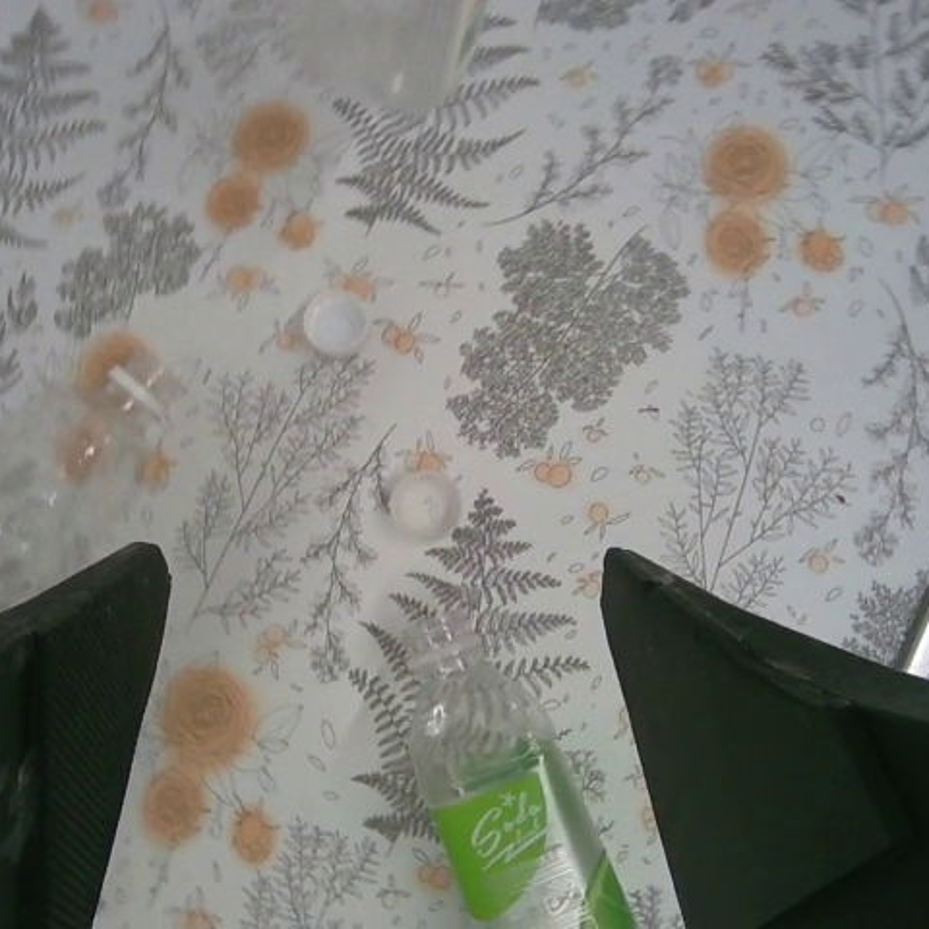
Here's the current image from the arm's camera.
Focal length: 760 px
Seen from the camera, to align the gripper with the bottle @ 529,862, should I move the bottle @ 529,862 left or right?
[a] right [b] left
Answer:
b
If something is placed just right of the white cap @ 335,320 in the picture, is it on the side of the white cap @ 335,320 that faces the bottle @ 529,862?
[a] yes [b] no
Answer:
a
